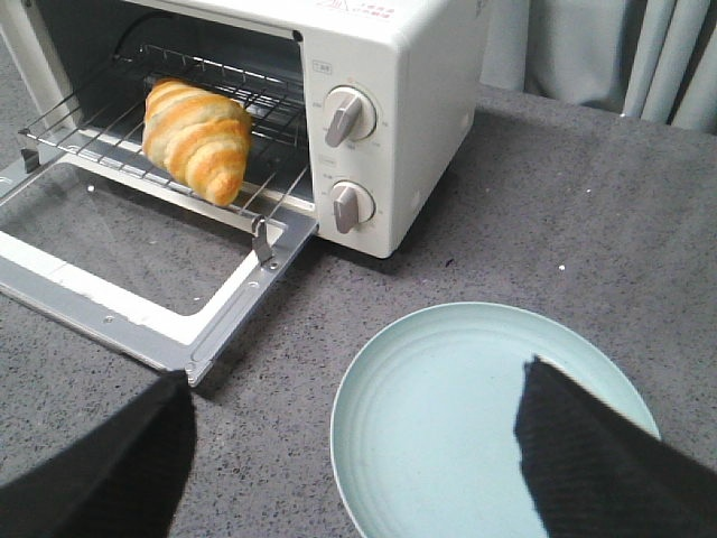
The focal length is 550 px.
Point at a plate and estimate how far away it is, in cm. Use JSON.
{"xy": [447, 426], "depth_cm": 35.9}
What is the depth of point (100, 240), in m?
0.483
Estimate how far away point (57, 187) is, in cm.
53.2
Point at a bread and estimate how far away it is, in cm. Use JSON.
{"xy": [198, 137], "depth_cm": 39.6}
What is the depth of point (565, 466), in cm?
9.4
